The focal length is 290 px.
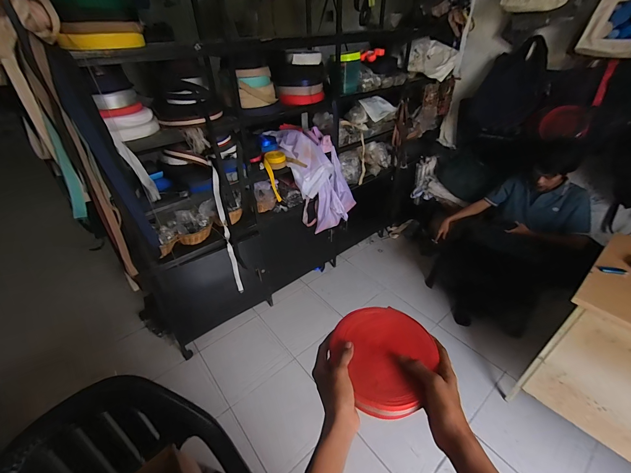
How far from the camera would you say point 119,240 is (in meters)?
1.07

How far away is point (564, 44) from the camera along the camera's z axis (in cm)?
144.0

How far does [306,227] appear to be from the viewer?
1737mm

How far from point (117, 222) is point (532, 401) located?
195.2cm

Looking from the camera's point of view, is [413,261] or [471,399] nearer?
[471,399]

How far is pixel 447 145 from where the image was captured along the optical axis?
85.54 inches

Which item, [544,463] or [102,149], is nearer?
[102,149]

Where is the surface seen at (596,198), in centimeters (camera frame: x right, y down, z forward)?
(163.6, -22.3, 168.1)

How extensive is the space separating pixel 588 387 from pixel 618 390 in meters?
0.08

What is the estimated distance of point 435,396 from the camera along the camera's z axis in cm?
38.3

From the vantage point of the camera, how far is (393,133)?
188.7 cm

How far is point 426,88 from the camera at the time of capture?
184.6 cm

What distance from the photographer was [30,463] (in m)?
0.74

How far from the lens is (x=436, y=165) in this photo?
2.15m

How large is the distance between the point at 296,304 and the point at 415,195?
1.24 m

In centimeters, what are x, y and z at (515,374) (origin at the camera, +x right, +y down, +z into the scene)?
(102.5, 70.8, 148.1)

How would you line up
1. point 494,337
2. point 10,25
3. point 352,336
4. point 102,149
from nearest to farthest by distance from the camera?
point 352,336 → point 10,25 → point 102,149 → point 494,337

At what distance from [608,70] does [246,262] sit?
1.99 metres

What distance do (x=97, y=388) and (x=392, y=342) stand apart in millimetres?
910

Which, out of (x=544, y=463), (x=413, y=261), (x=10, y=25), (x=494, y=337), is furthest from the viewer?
(x=413, y=261)

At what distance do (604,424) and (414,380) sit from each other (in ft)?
4.13

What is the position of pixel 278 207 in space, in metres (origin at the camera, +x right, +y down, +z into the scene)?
(-0.199, -0.156, 1.566)

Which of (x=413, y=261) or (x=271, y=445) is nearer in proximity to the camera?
(x=271, y=445)
